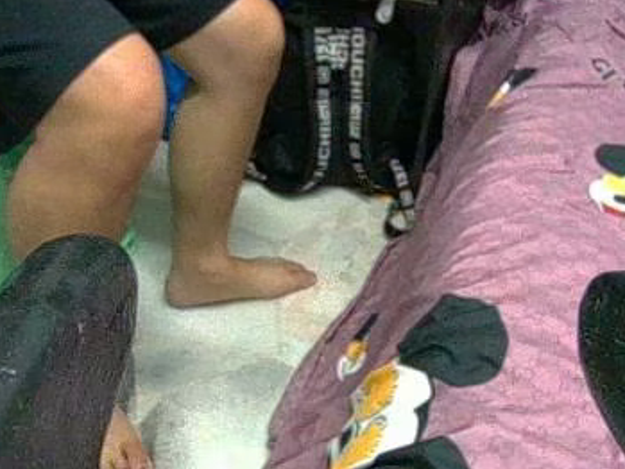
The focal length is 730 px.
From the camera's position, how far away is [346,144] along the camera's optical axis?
128.4 cm

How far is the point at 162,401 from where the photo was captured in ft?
3.34

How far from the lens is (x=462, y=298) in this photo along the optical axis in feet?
1.98

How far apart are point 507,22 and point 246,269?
0.58 metres

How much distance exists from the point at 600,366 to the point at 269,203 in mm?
1266

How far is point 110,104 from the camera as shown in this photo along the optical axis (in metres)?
0.65

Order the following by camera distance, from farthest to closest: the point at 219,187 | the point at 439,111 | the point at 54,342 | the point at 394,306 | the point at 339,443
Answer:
the point at 439,111, the point at 219,187, the point at 394,306, the point at 339,443, the point at 54,342

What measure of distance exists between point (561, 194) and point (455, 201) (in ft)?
0.34

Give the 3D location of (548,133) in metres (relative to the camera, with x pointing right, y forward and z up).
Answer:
(0.264, 0.810, 0.113)

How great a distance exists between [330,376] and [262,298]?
0.21 metres

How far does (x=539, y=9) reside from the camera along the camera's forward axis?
3.586 ft

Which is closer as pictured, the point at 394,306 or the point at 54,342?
the point at 54,342

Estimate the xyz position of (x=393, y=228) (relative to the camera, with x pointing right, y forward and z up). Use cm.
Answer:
(14.3, 129.1, 1.1)

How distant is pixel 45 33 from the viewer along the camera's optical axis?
2.103 feet

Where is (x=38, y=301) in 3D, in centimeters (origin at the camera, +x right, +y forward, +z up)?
(-2.9, 7.8, -0.7)

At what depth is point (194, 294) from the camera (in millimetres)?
1098

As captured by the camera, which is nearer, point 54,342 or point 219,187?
point 54,342

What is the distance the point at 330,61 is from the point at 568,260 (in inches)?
26.99

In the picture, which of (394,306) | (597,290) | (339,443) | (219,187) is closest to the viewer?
(597,290)

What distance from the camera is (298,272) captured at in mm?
1184

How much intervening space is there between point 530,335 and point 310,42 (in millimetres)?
782

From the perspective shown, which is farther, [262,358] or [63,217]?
[262,358]

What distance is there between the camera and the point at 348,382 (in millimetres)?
940
